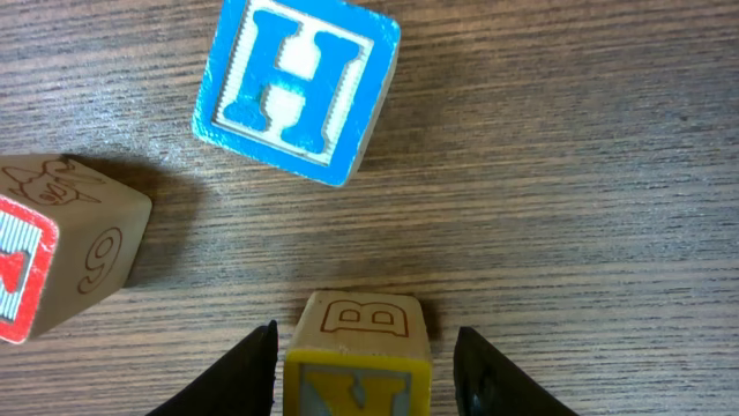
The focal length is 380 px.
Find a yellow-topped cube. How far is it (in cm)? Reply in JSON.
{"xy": [359, 351], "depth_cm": 7.9}
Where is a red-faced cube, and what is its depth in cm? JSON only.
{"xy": [46, 247], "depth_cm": 7.5}
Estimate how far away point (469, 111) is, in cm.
9.6
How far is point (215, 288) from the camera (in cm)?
10.7
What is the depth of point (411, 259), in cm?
10.4
